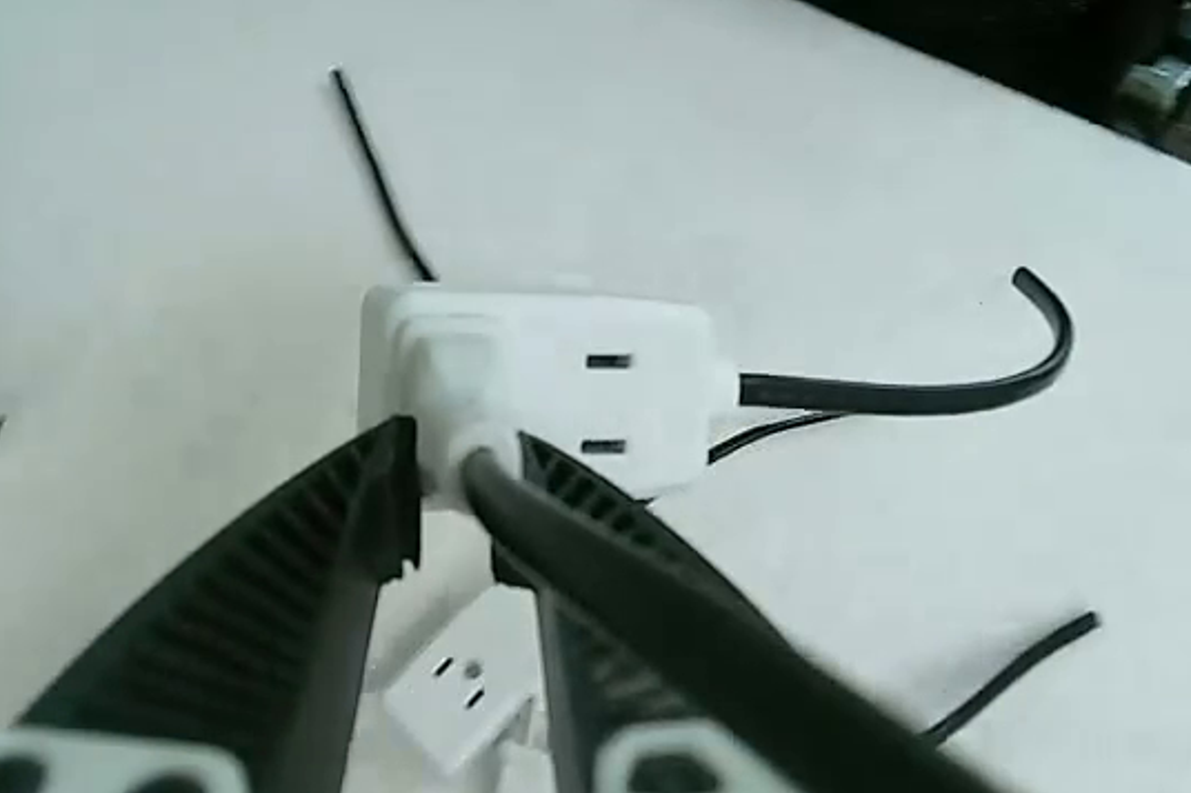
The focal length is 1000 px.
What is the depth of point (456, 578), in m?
0.297
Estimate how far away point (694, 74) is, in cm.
40.8
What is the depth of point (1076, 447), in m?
0.326
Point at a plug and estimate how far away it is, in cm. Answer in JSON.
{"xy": [467, 685], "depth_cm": 26.3}
